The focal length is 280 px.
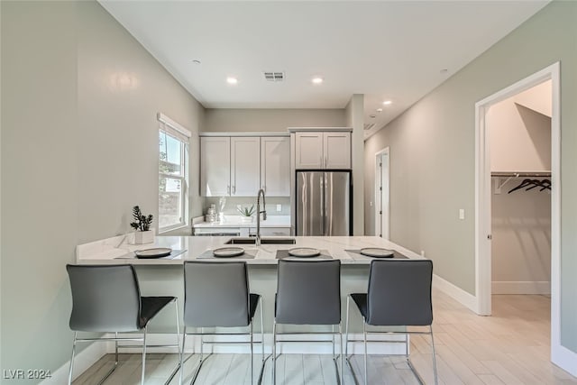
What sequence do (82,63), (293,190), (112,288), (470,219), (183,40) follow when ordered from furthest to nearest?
(293,190) > (470,219) > (183,40) > (82,63) > (112,288)

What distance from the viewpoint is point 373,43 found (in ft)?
9.02

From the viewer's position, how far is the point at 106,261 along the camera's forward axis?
2021mm

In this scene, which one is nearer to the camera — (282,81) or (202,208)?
(282,81)

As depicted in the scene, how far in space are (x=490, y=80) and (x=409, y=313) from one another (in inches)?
102

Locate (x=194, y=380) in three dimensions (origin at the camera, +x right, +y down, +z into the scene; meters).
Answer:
(-0.67, 1.34, 2.00)

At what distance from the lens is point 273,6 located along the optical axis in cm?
222

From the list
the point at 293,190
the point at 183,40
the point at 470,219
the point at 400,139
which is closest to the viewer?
the point at 183,40

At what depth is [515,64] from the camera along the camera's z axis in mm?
2586

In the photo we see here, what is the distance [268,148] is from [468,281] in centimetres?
328

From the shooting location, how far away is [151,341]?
2.35m

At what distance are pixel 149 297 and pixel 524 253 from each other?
443 centimetres

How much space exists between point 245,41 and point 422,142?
10.3 ft

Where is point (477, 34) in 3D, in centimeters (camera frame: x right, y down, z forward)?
(177, -148, 262)

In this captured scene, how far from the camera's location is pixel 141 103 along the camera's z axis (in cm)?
282

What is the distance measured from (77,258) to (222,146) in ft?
9.57

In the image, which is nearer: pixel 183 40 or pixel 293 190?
pixel 183 40

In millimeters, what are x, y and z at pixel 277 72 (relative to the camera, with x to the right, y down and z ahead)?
(-138, -1466, 3424)

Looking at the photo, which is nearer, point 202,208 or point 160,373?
point 160,373

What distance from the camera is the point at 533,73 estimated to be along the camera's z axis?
2.38 m

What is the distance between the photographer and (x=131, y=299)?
5.69 ft

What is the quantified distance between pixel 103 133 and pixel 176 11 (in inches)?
45.8

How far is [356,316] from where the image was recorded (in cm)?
233
